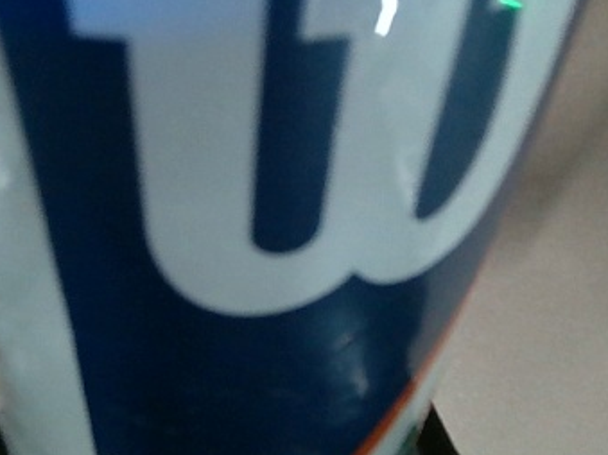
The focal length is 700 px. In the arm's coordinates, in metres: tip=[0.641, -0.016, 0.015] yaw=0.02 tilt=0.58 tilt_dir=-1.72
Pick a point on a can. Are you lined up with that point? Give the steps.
Can: pixel (210, 8)
Going straight down, the gripper lands at: (222, 359)
Gap right in the picture ≈ 0.008 m
Gap up in the picture ≈ 0.112 m
Picture right, in the arm's axes = (cos(yaw), sin(yaw)) = (cos(0.02), sin(0.02)) = (1.000, 0.020)
Picture up, in the arm's axes = (-sin(yaw), cos(yaw)) = (-0.020, 1.000)
Move = gap right × picture right + gap up × picture up = 0.008 × (1.000, 0.020) + 0.112 × (-0.020, 1.000) = (0.006, 0.112) m
New position = tip + move = (0.641, -0.016) + (0.006, 0.112) = (0.647, 0.096) m
Length of the move = √(0.006² + 0.112²) = 0.112 m
Lined up (within 0.02 m)? 0.112 ≥ 0.02, so no
